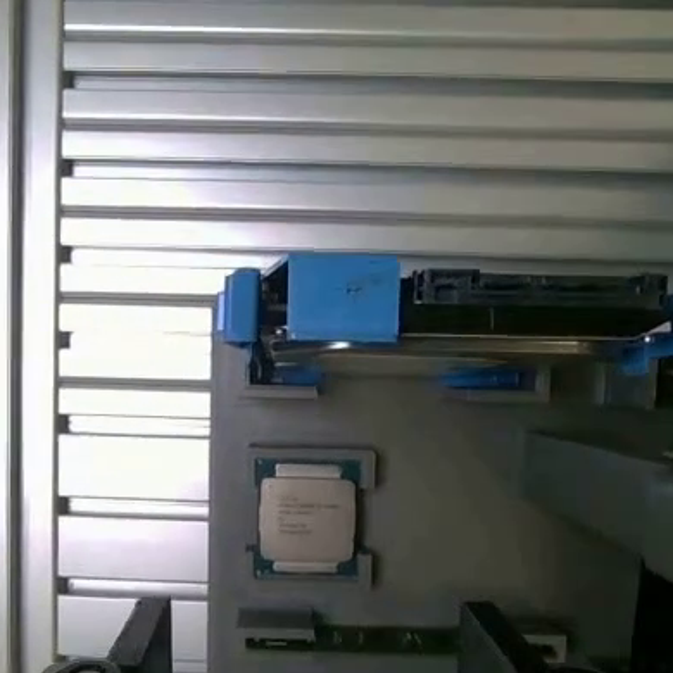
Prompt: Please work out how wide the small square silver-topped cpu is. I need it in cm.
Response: 4.2

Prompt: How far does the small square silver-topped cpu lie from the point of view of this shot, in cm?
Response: 30.4

